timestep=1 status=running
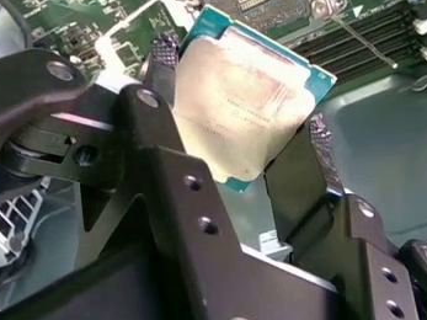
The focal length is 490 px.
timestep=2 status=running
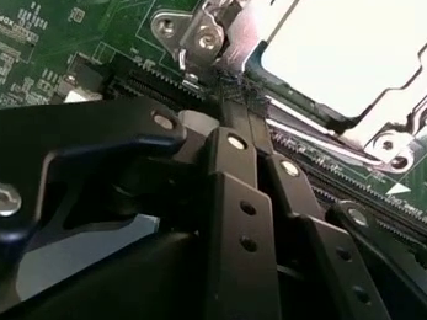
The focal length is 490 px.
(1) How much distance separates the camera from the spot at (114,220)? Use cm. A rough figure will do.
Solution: It's 11 cm away.
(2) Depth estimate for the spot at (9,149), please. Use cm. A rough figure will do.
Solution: 8 cm, roughly.
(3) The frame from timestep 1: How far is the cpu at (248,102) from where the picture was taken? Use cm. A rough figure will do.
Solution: Roughly 14 cm from the viewpoint.
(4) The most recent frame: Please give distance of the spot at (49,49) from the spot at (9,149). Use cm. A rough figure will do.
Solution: That's roughly 8 cm.
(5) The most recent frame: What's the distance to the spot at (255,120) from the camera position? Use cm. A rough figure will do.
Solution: Roughly 14 cm from the viewpoint.
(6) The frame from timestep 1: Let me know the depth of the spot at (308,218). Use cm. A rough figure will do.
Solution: About 13 cm.
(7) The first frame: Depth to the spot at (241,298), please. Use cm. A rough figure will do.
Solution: Roughly 7 cm from the viewpoint.
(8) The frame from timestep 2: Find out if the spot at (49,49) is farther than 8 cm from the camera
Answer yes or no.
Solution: Yes
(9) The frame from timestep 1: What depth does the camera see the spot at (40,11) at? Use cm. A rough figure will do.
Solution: Roughly 30 cm.
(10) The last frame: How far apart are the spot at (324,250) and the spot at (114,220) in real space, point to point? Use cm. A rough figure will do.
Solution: roughly 5 cm
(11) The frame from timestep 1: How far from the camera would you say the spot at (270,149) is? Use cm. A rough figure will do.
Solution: Approximately 15 cm.
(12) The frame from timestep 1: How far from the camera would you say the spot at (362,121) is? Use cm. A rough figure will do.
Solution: The depth is 32 cm.
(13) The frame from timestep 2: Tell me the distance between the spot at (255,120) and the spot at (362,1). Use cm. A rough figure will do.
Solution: That's roughly 4 cm.
